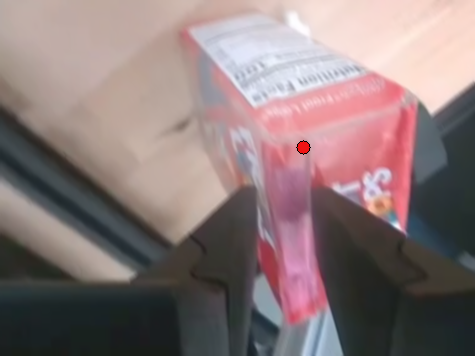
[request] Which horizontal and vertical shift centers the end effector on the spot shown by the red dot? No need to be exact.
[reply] right 3 mm, up 20 mm
